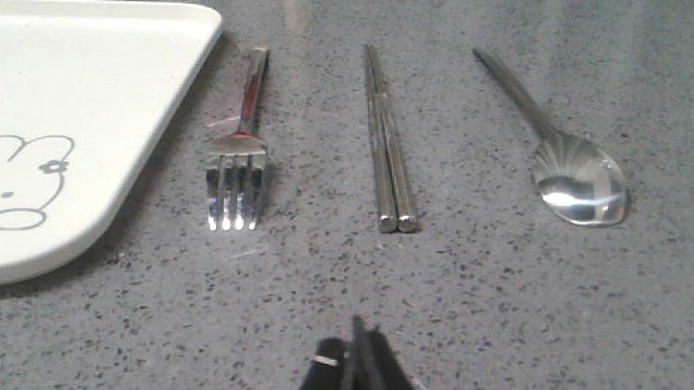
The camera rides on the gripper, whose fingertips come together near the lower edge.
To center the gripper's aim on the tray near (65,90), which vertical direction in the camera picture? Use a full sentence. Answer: Aiming the end effector at the tray requires, in the camera image, a move up.
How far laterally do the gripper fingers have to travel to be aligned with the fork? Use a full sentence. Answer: The side-to-side move that centers the gripper on the fork is 4.7 cm left.
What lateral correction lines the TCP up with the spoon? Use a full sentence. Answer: The lateral move that lines the hand up with the spoon is 9.4 cm right.
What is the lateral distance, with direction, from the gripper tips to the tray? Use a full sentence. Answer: The sideways correction needed to align the end effector with the tray is 15.0 cm left.
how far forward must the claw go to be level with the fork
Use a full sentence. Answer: The forward distance from the fingertips along the gripper's axis to the fork is 13.9 cm.
